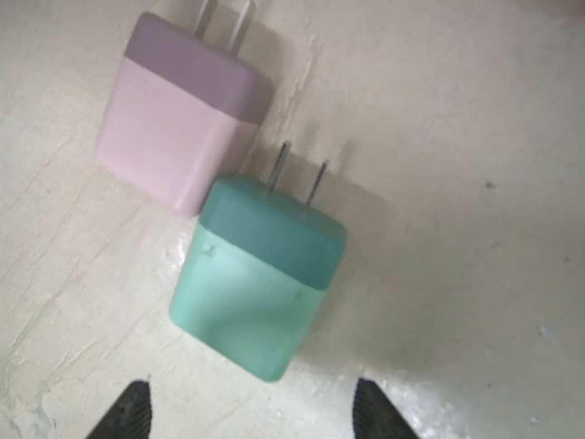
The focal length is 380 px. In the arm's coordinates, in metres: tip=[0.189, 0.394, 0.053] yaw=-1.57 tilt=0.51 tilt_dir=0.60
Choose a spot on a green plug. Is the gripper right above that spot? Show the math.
Green plug: at (256, 281)
Where the gripper would land: (262, 380)
Offset right in the picture: about -0.001 m
Offset up in the picture: about 0.028 m
Picture right, in the arm's axes = (cos(yaw), sin(yaw)) = (cos(-1.57), sin(-1.57)) = (0.001, -1.000)
Picture up, in the arm's axes = (-sin(yaw), cos(yaw)) = (1.000, 0.001)
Move = offset right * picture right + offset up * picture up = -0.001 * (0.001, -1.000) + 0.028 * (1.000, 0.001) = (0.028, 0.001) m
Target = tip + move = (0.189, 0.394) + (0.028, 0.001) = (0.217, 0.395) m
Length of the move = sqrt(0.028^2 + 0.001^2) = 0.028 m
Lined up (within 0.02 m)? 0.028 >= 0.02, so no
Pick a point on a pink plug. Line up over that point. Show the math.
Pink plug: at (181, 114)
Where the gripper would land: (262, 380)
Offset right in the picture: about -0.022 m
Offset up in the picture: about 0.071 m
Picture right, in the arm's axes = (cos(yaw), sin(yaw)) = (cos(-1.57), sin(-1.57)) = (0.001, -1.000)
Picture up, in the arm's axes = (-sin(yaw), cos(yaw)) = (1.000, 0.001)
Move = offset right * picture right + offset up * picture up = -0.022 * (0.001, -1.000) + 0.071 * (1.000, 0.001) = (0.071, 0.022) m
Target = tip + move = (0.189, 0.394) + (0.071, 0.022) = (0.260, 0.416) m
Length of the move = sqrt(0.071^2 + 0.022^2) = 0.074 m
Lined up before moving (within 0.02 m)? 0.074 >= 0.02, so no
